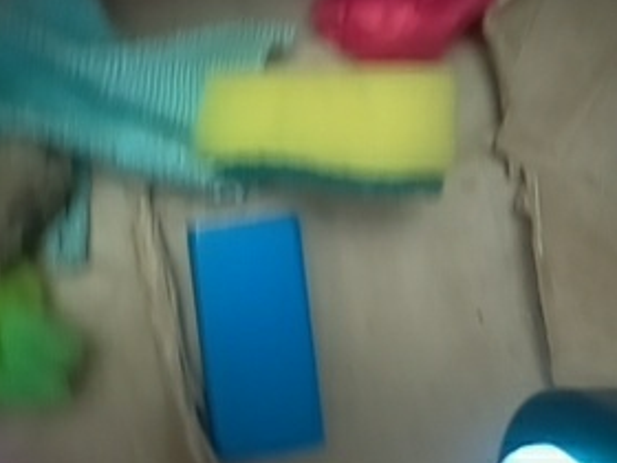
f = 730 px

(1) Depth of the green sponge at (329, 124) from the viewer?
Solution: approx. 16.3 cm
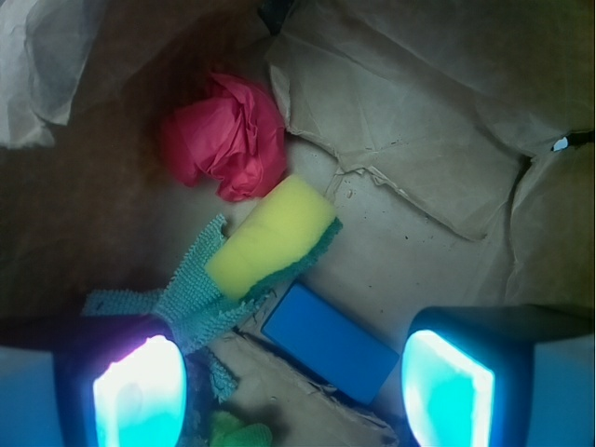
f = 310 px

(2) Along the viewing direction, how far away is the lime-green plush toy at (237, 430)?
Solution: approx. 13.2 cm
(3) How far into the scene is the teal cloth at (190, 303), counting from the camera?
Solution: approx. 13.4 cm
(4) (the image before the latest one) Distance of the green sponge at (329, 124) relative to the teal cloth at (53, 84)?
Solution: approx. 6.6 cm
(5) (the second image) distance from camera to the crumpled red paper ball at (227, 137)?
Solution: approx. 11.4 cm
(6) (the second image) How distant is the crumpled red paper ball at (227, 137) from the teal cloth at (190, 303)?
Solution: approx. 7.2 cm
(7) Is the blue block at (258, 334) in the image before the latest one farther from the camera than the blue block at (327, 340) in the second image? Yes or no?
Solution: yes
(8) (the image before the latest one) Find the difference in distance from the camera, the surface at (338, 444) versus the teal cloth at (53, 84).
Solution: approx. 4.4 cm
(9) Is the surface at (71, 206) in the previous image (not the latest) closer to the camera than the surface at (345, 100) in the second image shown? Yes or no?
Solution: no
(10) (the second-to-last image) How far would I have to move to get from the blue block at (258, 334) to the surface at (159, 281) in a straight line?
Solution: approx. 3.0 cm
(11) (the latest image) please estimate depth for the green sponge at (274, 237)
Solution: approx. 11.1 cm
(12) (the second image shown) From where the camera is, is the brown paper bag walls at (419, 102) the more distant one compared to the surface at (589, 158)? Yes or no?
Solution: yes
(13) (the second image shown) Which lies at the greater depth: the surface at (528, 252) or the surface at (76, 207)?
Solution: the surface at (528, 252)
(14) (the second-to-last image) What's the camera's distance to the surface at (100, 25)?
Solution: approx. 16.9 cm
